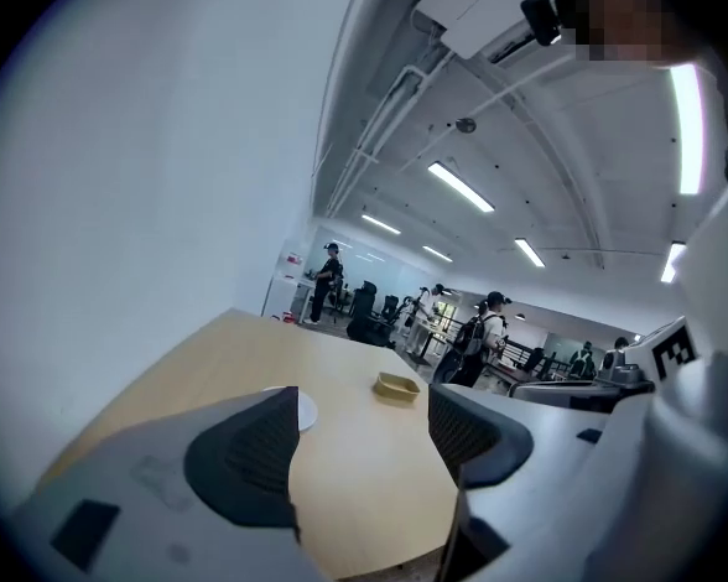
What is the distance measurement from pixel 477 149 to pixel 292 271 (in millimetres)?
3058

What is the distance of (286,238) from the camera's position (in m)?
1.969

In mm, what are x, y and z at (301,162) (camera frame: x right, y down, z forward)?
(-459, -958, 1201)

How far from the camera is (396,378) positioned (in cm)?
70.6

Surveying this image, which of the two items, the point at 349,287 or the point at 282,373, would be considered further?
the point at 349,287

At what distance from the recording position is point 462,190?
2165 millimetres

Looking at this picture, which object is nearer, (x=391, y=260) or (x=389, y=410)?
(x=389, y=410)

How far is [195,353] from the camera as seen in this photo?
40.8 centimetres

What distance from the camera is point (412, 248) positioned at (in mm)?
5227

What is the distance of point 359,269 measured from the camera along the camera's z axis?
5072mm

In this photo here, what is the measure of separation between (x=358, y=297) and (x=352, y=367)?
181.3cm

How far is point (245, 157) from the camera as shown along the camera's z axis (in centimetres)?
46.0

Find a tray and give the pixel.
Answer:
(399, 384)

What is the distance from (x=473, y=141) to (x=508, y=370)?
2991 mm

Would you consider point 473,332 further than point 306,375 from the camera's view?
Yes

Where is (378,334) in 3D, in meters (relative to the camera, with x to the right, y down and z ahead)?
(0.211, 0.647, 2.696)

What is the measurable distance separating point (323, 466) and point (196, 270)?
0.592 meters

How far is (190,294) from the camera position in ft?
1.402
